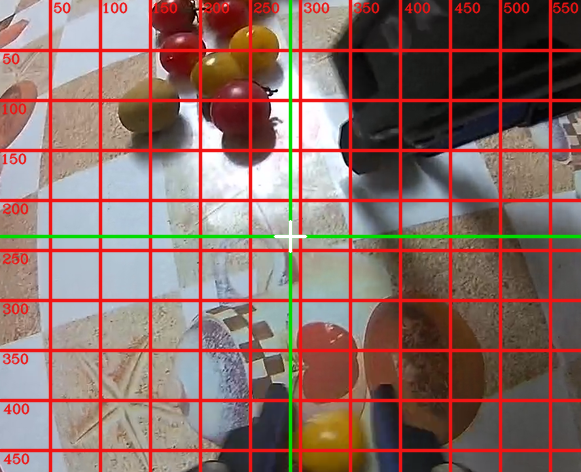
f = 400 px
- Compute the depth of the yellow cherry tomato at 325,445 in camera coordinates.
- approximately 10.4 cm
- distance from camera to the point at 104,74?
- approximately 18.5 cm
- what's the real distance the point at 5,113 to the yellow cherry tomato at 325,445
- approximately 23.8 cm
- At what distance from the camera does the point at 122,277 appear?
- approximately 14.2 cm
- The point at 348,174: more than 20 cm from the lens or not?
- no
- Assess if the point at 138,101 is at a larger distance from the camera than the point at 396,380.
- yes
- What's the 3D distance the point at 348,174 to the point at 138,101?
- approximately 8.8 cm
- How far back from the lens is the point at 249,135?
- approximately 16.1 cm
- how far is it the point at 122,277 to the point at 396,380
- approximately 10.5 cm
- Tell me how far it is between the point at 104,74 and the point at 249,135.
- approximately 9.6 cm
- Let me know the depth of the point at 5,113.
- approximately 18.6 cm
